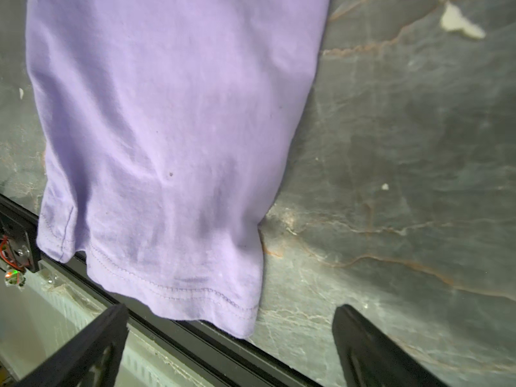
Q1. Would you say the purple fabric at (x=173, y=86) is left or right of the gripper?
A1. Left.

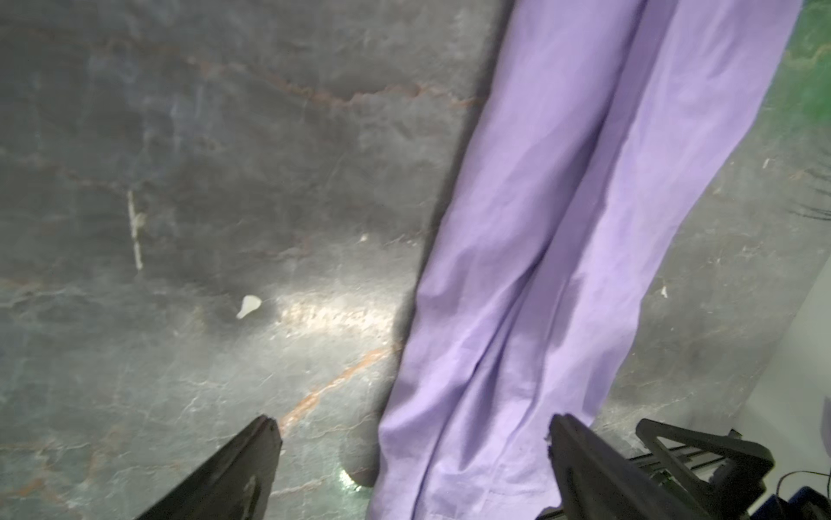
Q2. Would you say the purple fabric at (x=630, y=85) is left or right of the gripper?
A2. Right.

